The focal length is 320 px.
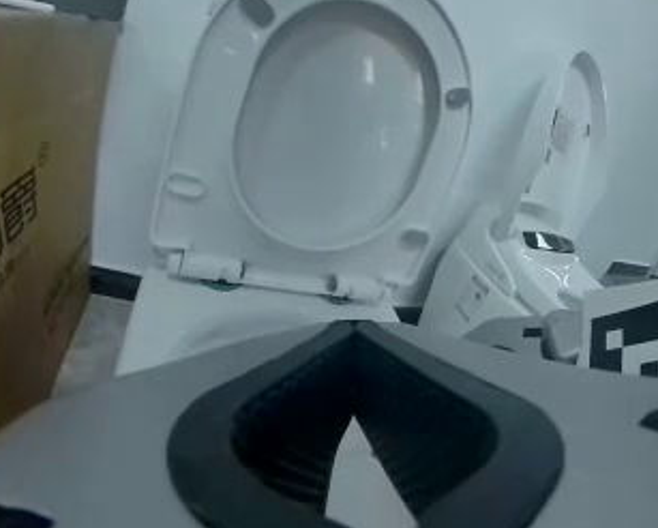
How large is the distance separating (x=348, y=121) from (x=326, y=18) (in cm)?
12.1

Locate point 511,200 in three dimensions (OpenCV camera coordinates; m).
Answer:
(0.418, -0.126, 0.674)

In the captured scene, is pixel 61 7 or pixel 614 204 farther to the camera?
pixel 614 204

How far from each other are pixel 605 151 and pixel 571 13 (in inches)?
16.60

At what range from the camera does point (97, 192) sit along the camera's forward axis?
0.596m

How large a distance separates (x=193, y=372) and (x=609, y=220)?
1.704 metres

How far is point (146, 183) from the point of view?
0.609 meters

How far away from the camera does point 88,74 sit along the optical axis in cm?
38.0

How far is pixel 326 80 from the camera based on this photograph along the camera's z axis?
1.043 feet

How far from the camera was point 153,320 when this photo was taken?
13.48 inches

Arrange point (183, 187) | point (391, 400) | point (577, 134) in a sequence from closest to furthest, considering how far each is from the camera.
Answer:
1. point (391, 400)
2. point (183, 187)
3. point (577, 134)

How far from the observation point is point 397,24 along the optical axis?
0.291 m

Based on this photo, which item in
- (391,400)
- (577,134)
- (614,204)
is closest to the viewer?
(391,400)

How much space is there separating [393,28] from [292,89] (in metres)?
0.139

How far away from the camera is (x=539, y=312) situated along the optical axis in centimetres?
63.2

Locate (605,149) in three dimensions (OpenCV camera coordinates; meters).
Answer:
(0.827, -0.285, 0.737)

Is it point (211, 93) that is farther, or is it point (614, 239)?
point (614, 239)

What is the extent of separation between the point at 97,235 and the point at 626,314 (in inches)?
33.12

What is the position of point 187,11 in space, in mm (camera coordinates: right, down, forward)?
(-262, -420, 428)

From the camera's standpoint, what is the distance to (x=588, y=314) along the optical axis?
13.2 centimetres

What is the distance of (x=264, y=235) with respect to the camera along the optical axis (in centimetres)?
38.7

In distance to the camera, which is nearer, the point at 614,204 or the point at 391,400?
the point at 391,400

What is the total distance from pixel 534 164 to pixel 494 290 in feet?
0.990
